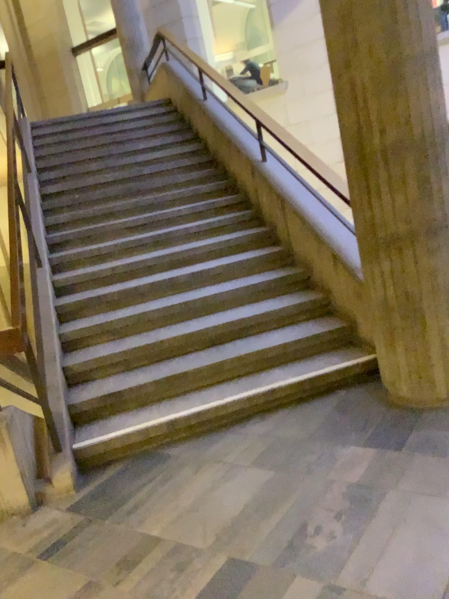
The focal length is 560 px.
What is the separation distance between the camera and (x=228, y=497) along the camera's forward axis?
262 cm

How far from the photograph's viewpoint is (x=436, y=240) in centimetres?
290

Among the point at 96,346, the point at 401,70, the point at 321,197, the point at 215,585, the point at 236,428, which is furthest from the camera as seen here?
the point at 321,197

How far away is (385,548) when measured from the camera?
2.08 meters

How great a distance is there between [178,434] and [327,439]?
907 mm

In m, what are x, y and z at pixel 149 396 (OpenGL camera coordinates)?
(-0.48, -0.62, -3.61)

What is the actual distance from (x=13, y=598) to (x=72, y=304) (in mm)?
2347

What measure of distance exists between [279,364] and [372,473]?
49.9 inches

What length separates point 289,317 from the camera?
411cm

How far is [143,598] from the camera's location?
83.1 inches

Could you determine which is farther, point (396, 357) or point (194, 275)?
point (194, 275)

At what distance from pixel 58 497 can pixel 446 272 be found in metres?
2.33

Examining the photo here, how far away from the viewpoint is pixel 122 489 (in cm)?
290

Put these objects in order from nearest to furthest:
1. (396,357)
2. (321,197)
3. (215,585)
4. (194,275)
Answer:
(215,585)
(396,357)
(321,197)
(194,275)

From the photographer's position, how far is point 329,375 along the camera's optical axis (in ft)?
11.6

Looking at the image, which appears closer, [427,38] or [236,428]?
[427,38]

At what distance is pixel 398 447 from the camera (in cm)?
272

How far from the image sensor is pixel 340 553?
2099 millimetres

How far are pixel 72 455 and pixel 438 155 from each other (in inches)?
100

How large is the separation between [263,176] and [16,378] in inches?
109

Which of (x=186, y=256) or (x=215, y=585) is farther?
(x=186, y=256)

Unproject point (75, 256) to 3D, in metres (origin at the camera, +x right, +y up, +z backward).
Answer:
(-1.28, 0.37, -4.78)

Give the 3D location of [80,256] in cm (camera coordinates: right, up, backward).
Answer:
(-124, 37, -480)
